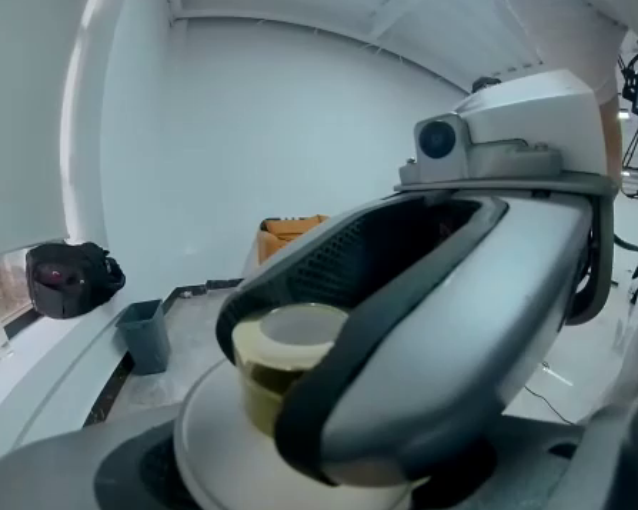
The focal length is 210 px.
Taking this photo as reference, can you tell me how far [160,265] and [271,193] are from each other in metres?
1.229

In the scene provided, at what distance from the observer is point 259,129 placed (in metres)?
1.949

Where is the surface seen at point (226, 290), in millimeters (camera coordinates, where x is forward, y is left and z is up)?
(2039, 943, -347)

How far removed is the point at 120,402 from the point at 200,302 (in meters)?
1.200

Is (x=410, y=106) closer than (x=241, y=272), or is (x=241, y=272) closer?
(x=241, y=272)

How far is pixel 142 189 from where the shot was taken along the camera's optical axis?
1221mm

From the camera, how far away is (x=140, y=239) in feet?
3.839

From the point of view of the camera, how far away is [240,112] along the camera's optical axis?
6.057 feet

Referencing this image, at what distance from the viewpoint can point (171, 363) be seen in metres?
0.909

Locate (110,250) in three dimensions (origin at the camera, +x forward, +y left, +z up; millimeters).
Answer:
(797, 1019, 64)

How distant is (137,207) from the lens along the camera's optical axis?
1144 mm

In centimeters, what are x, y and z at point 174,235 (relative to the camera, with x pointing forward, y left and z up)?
(178.8, 134.3, 22.9)

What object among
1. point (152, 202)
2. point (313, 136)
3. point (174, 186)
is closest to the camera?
point (152, 202)

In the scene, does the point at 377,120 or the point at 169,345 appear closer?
the point at 169,345

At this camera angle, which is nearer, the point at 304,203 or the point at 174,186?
the point at 174,186

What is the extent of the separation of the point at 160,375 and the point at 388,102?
11.231 ft

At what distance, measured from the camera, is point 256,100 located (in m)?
1.882

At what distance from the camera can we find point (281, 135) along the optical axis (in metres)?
2.046

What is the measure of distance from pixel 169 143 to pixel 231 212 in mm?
877

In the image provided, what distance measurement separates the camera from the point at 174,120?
5.288 ft

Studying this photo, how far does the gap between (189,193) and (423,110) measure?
10.123ft

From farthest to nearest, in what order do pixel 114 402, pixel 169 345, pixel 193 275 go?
pixel 193 275 → pixel 169 345 → pixel 114 402

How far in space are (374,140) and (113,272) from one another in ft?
8.921
